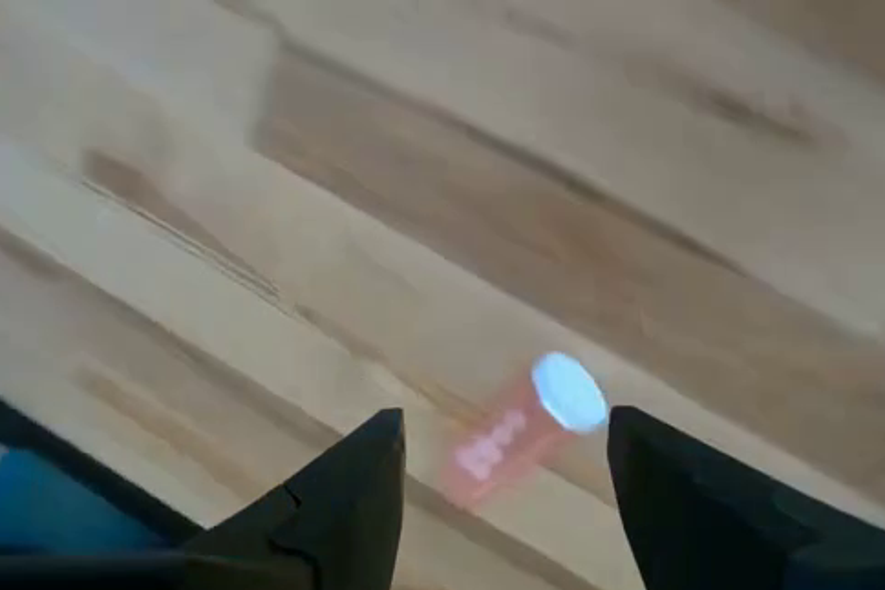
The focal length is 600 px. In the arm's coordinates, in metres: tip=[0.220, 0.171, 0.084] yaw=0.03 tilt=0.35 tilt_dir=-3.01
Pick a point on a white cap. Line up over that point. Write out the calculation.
White cap: at (571, 399)
Going straight down, the gripper lands at: (595, 278)
Gap right in the image ~ -0.004 m
Gap up in the image ~ -0.046 m
Image right, in the arm's axes = (cos(yaw), sin(yaw)) = (cos(0.03), sin(0.03)) = (1.000, 0.030)
Image up, in the arm's axes = (-sin(yaw), cos(yaw)) = (-0.030, 1.000)
Move = gap right * image right + gap up * image up = -0.004 * (1.000, 0.030) + (-0.046) * (-0.030, 1.000) = (-0.003, -0.046) m
New position = tip + move = (0.220, 0.171) + (-0.003, -0.046) = (0.217, 0.125) m
Length of the move = sqrt((-0.003)**2 + (-0.046)**2) = 0.046 m
Already lined up (within 0.02 m)? 0.046 >= 0.02, so no
